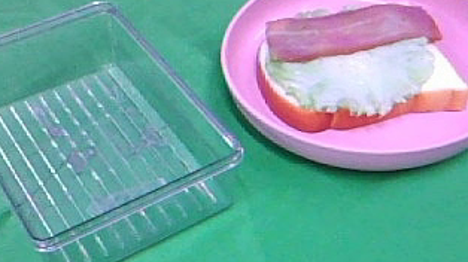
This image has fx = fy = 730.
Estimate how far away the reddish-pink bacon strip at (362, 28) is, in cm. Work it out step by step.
Physical size ≈ 12.5 cm
Edges: (267, 44), (432, 18)
Size in the image = sqrt((432 - 267)^2 + (44 - 18)^2) = 167 px
Depth = focal length * physical size / size in the image = 730 * 12.5 / 167 = 54.6 cm
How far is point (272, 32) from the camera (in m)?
0.536
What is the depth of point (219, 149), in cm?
46.0
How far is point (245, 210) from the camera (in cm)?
47.0
